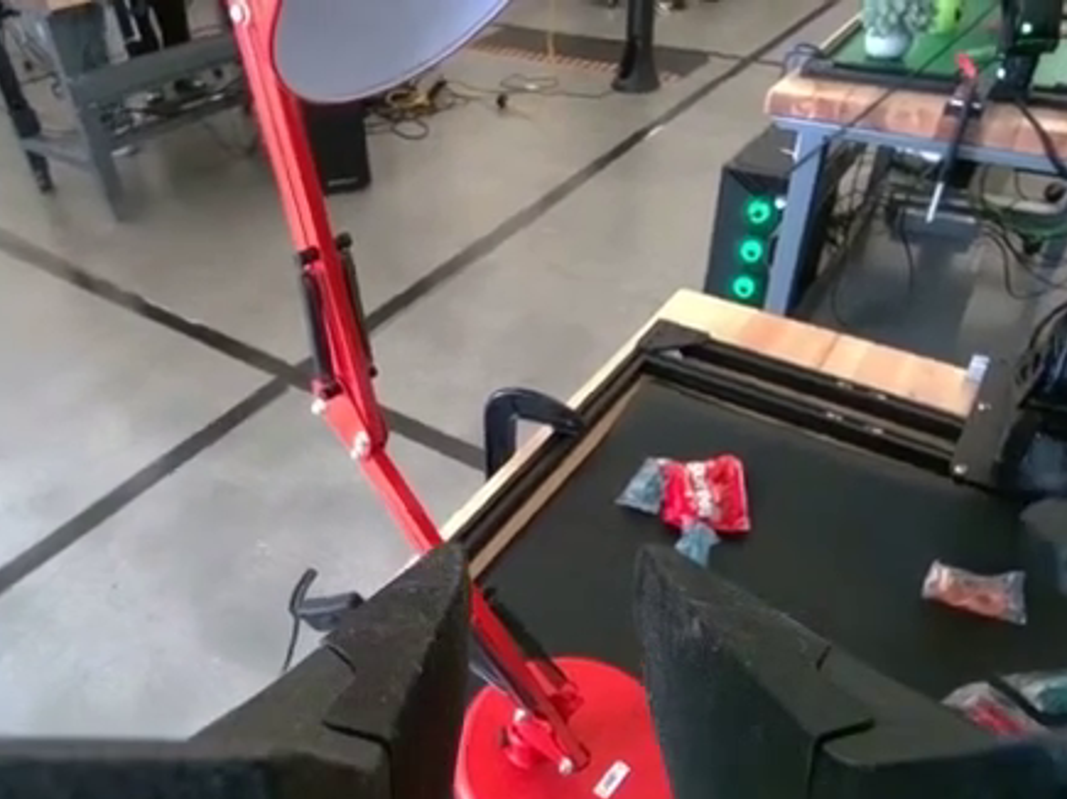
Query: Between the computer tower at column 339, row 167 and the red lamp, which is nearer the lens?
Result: the red lamp
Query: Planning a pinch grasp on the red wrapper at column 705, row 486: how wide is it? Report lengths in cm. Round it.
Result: 7 cm
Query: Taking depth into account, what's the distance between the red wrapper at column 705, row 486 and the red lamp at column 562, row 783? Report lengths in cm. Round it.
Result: 30 cm
